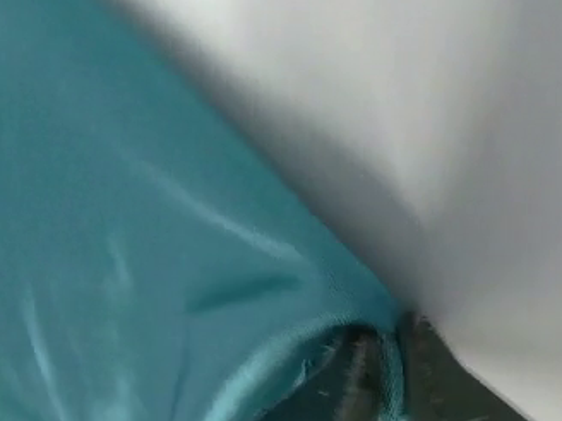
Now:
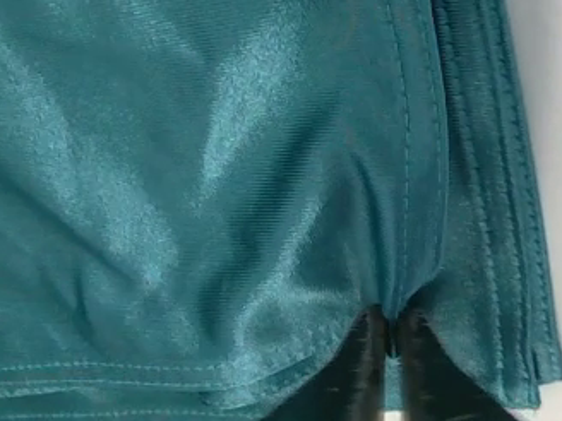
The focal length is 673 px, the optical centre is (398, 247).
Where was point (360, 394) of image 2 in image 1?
on the gripper
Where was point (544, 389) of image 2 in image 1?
out of view
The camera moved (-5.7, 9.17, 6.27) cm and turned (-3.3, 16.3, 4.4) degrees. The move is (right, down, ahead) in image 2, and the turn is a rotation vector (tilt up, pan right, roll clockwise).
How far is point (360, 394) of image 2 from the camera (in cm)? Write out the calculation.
In image 1: it moves with the camera, so can't triangulate
Depth: about 9.6 cm
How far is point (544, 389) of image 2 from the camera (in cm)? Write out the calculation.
In image 1: out of view, so can't triangulate
Depth: about 16.0 cm
